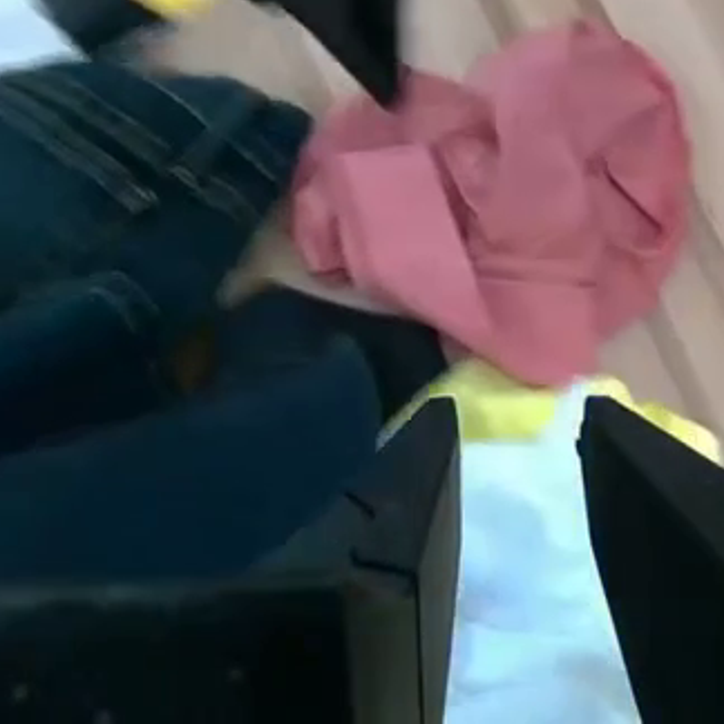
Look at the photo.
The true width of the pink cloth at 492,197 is 18.7 centimetres.
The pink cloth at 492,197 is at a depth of 36.4 centimetres.
